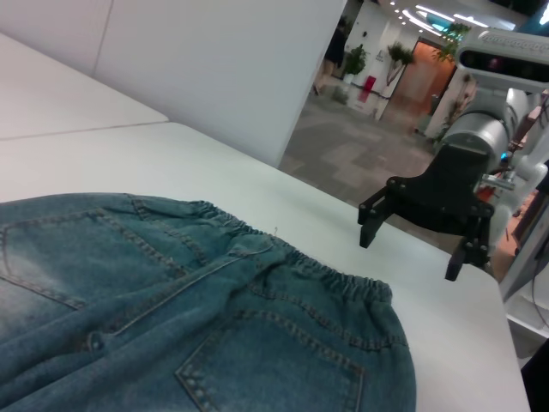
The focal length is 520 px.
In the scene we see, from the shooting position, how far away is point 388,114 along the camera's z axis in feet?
18.183

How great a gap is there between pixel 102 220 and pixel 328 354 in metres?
0.218

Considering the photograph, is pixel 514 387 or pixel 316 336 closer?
pixel 316 336

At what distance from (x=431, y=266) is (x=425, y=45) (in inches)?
199.91

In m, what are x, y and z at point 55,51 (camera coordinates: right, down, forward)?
(-0.392, -0.291, 0.971)

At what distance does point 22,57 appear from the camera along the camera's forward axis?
0.905 metres

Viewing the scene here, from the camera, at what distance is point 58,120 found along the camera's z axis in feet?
2.244

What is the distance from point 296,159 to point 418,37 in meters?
2.645

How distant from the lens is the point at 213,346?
0.345m

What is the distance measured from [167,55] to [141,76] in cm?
6.5

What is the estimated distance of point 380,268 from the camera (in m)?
0.631

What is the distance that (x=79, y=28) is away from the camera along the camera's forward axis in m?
0.948

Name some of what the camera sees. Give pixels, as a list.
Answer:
- elastic band (326, 275)

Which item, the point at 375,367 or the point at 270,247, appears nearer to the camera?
the point at 375,367

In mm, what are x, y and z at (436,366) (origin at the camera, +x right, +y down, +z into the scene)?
(148, 140, 467)

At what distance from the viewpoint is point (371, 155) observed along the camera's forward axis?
14.594 feet

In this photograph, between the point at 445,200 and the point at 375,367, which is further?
the point at 445,200

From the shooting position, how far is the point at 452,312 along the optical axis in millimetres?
593
